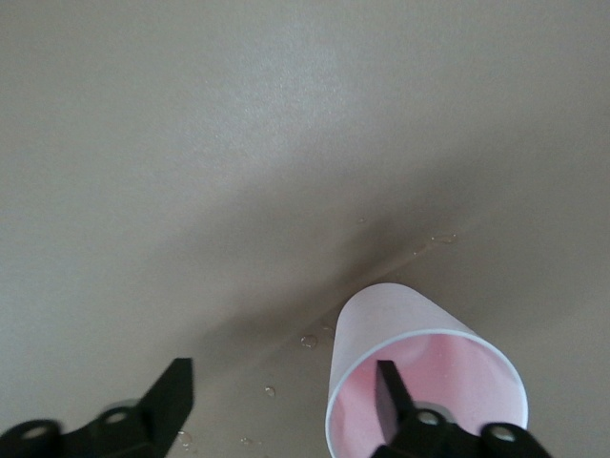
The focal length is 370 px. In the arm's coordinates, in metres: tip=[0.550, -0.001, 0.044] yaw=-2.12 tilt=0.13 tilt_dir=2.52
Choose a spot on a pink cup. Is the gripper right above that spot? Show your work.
Pink cup: at (400, 329)
Where the gripper would land: (291, 320)
Gap right in the picture ≈ 0.045 m
Gap up in the picture ≈ 0.032 m, after correcting for the viewing angle (in raw pixels, the point is below the landing spot)
Picture right, in the arm's axes = (cos(yaw), sin(yaw)) = (cos(-2.12), sin(-2.12)) = (-0.522, -0.853)
Picture up, in the arm's axes = (-sin(yaw), cos(yaw)) = (0.853, -0.522)
Move = gap right × picture right + gap up × picture up = 0.045 × (-0.522, -0.853) + 0.032 × (0.853, -0.522) = (0.004, -0.055) m
Target = tip + move = (0.550, -0.001) + (0.004, -0.055) = (0.554, -0.056) m
Length of the move = √(0.004² + (-0.055)²) = 0.055 m
Lined up (within 0.02 m)? 0.055 ≥ 0.02, so no
